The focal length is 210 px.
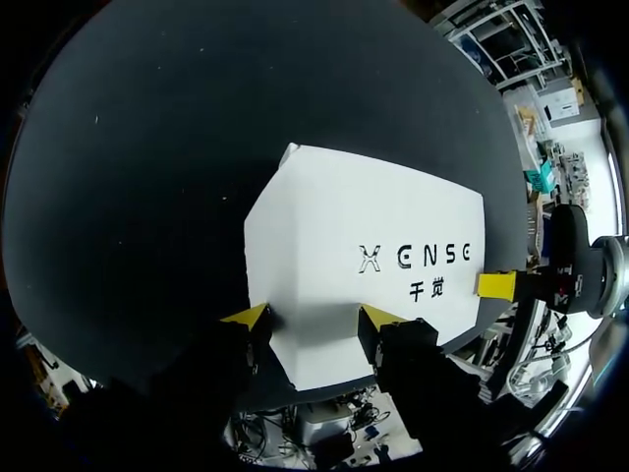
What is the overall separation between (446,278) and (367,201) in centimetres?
9.3

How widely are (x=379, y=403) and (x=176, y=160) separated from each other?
1.821 meters

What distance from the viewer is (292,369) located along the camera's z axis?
0.342 ft

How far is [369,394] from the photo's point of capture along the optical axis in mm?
1010

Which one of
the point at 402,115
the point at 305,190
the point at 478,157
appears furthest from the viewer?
the point at 478,157

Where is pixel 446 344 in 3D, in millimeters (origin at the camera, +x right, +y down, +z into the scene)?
(177, 154, 210)

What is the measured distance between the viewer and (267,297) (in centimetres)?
11.4

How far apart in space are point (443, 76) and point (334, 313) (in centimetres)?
38.5

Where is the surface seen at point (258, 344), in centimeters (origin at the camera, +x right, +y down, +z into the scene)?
(-2.9, 5.7, 9.1)

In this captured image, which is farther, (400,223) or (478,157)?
(478,157)

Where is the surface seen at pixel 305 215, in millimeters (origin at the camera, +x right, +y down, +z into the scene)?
(-5, -7, 98)

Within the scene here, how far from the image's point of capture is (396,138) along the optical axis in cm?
17.4

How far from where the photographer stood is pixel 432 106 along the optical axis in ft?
0.658

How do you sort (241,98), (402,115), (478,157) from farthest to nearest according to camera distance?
(478,157) → (402,115) → (241,98)

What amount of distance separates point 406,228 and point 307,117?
11.0 cm

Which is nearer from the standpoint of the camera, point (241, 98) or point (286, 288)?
point (286, 288)

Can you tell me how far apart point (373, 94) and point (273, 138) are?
11.5 centimetres

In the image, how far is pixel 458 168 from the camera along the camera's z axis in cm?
21.0

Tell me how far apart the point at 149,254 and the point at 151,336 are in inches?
2.50

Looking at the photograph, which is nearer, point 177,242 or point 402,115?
point 177,242

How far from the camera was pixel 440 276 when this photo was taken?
0.131 meters

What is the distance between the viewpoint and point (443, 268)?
0.132 meters

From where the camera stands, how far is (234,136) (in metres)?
0.127
